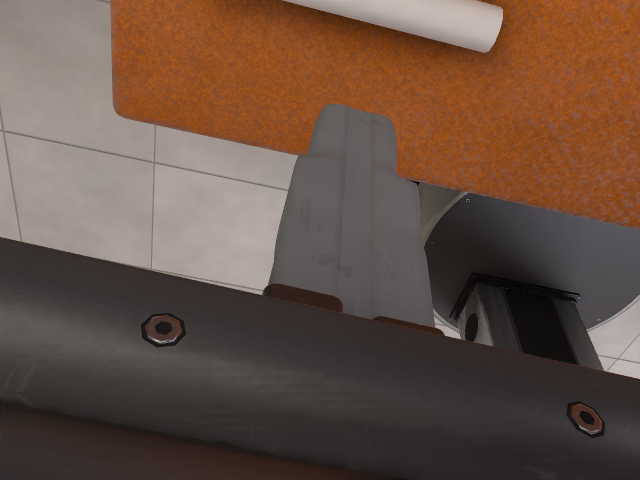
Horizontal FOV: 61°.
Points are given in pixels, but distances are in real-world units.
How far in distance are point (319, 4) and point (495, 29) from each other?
0.330 ft

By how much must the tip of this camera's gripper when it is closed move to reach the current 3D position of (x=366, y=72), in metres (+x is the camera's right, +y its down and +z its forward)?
(0.022, -0.081, 0.205)

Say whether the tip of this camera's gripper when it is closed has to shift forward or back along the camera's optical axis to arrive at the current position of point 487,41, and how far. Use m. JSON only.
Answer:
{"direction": "forward", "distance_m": 0.164}

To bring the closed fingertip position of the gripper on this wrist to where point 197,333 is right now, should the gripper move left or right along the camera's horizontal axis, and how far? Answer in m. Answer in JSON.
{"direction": "left", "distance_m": 0.022}

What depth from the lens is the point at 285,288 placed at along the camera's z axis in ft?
0.27

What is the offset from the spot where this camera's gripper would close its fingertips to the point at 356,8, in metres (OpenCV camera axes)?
(0.012, -0.103, 0.157)

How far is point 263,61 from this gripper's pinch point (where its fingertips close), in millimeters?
227

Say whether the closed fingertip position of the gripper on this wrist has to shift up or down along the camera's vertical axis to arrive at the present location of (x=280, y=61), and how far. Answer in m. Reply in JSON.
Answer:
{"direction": "up", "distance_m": 0.088}

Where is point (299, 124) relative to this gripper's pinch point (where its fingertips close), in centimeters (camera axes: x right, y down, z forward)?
(-2.2, -5.3, 23.0)

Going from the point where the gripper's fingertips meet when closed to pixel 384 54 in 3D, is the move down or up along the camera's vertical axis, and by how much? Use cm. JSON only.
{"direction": "up", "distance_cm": 9.0}

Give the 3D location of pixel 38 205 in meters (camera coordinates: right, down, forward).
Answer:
(-0.702, -0.086, 1.366)

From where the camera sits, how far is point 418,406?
61 millimetres

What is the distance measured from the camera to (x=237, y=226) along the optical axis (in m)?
1.37

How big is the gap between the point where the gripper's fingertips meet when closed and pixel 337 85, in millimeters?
224

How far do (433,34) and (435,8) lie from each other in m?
0.01

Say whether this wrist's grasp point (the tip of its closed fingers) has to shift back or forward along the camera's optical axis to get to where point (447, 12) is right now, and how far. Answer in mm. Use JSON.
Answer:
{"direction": "forward", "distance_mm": 156}

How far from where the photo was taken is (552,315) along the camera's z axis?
105.6 centimetres

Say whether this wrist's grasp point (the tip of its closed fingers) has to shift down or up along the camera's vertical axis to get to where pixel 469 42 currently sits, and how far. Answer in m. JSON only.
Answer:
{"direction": "up", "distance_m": 0.087}

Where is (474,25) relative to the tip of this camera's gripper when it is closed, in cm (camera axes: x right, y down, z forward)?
(7.9, -9.4, 15.9)
